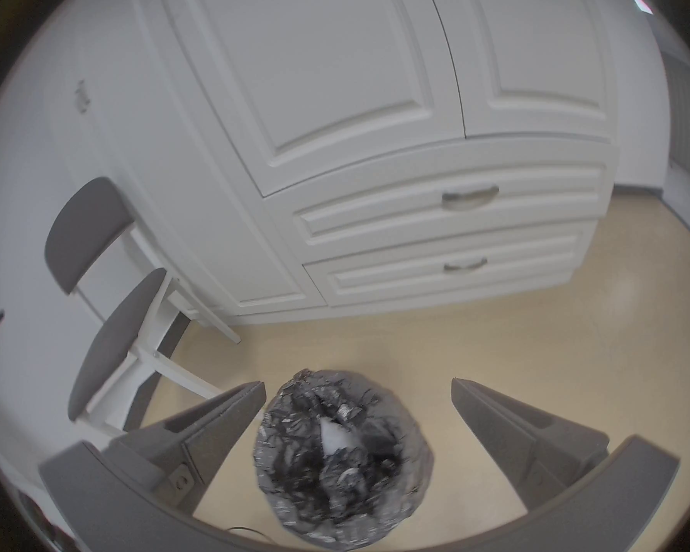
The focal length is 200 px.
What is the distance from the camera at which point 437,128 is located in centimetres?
26.3

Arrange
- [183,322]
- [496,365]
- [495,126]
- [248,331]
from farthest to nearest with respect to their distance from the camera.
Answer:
[183,322], [248,331], [496,365], [495,126]

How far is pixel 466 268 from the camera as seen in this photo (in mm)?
447

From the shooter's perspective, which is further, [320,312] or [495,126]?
[320,312]

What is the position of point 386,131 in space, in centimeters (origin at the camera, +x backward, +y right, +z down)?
(-28.1, 6.5, -23.5)

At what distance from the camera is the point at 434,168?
30.0 cm

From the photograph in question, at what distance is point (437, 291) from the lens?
1.742 feet

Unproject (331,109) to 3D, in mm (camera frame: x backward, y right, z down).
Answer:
(-267, -24, -267)

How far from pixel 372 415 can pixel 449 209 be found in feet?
1.228

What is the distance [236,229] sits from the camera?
1.500ft

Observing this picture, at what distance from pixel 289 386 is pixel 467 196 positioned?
452mm

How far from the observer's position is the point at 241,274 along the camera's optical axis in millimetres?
574

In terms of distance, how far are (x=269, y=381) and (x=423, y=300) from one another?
1.815ft

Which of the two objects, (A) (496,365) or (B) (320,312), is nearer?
(A) (496,365)

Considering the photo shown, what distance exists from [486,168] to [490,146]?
0.135ft

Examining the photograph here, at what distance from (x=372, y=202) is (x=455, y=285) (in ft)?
1.058

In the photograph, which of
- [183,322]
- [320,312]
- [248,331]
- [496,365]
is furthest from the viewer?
[183,322]

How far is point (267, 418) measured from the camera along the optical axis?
10.25 inches

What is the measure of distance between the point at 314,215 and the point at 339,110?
0.202 metres

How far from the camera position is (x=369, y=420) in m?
0.225

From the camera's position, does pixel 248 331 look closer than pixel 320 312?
No

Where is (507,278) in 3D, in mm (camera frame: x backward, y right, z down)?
(-451, 446, 4)

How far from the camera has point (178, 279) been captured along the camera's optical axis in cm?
55.1
